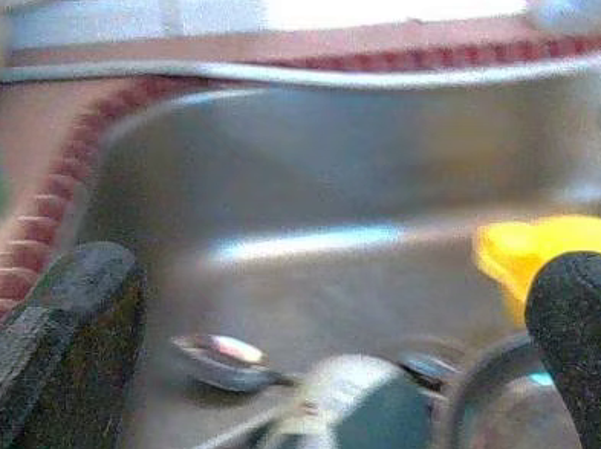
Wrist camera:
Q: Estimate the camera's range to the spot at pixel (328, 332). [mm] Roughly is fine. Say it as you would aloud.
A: Four hundred thirty-four millimetres.
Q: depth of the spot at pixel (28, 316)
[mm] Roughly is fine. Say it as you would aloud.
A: Seventy-four millimetres.
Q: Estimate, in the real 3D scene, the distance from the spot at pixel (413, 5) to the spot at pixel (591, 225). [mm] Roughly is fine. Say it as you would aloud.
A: Two hundred twelve millimetres.
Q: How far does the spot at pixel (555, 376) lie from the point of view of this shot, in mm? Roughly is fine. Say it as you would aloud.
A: Ninety-six millimetres.
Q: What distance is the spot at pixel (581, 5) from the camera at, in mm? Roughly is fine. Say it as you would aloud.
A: Four hundred thirty millimetres.
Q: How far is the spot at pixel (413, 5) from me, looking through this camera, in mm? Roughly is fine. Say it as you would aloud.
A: Four hundred seventy-nine millimetres.
